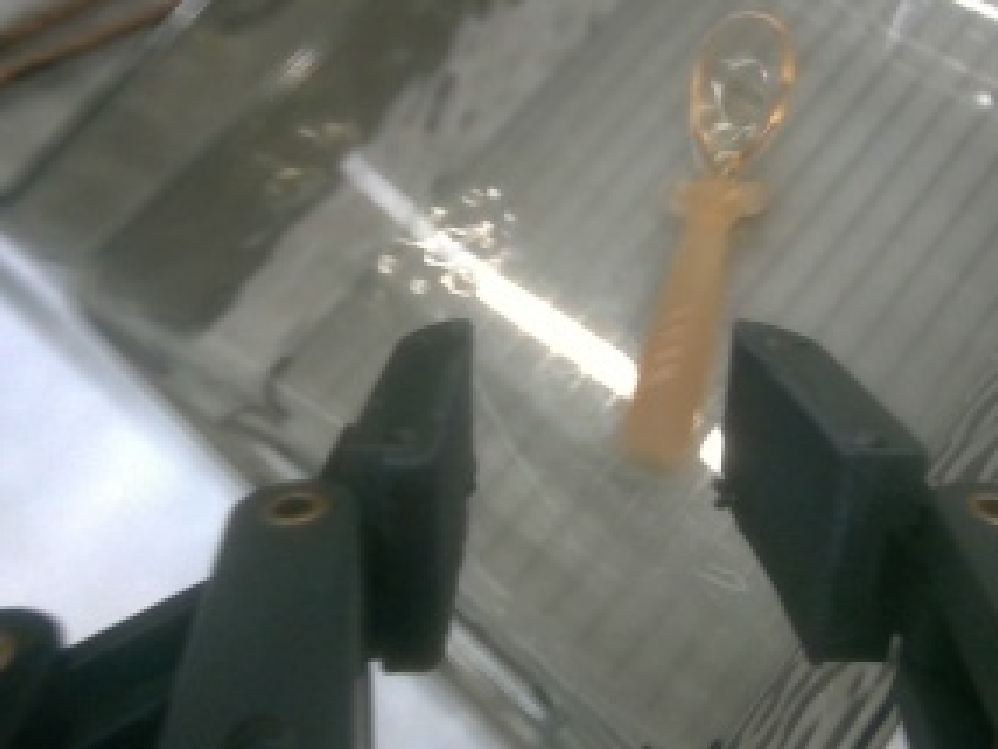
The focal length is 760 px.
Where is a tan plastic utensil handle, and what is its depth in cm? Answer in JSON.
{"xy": [716, 197], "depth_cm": 20.3}
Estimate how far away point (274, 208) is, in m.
0.231
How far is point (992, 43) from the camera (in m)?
0.223
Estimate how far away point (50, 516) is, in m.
0.208
